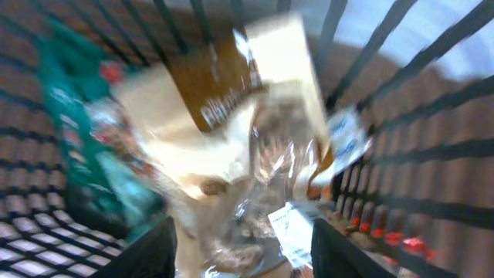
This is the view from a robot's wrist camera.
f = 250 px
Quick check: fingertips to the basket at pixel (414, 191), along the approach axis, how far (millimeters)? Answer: about 71 millimeters
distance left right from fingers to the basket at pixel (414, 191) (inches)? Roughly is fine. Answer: right by 5 inches
